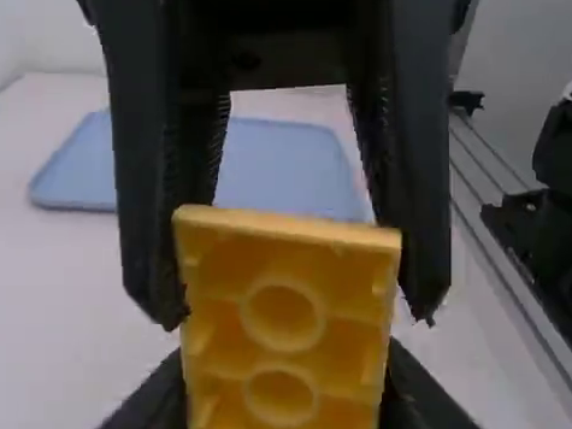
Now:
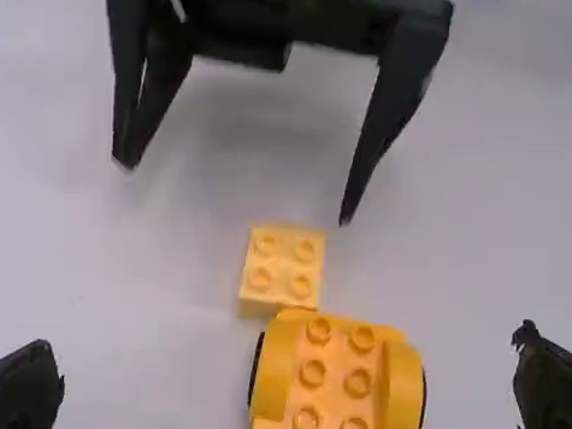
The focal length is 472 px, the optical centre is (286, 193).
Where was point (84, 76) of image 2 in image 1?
[34, 333]
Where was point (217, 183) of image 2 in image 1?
hidden
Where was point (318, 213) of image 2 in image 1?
out of view
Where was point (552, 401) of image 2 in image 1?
on the gripper
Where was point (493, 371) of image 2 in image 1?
out of view
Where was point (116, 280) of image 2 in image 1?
out of view
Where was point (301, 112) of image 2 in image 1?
hidden
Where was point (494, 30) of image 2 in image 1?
hidden
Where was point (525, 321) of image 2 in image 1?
out of view
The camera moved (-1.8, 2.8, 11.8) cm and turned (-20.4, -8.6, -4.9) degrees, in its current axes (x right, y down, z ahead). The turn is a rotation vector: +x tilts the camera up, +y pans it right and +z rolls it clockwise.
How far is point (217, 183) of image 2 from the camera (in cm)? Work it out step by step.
Same point in image 1: hidden, so can't triangulate
Estimated depth ≈ 24.3 cm
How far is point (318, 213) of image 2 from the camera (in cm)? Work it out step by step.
Same point in image 1: out of view, so can't triangulate
Estimated depth ≈ 23.6 cm
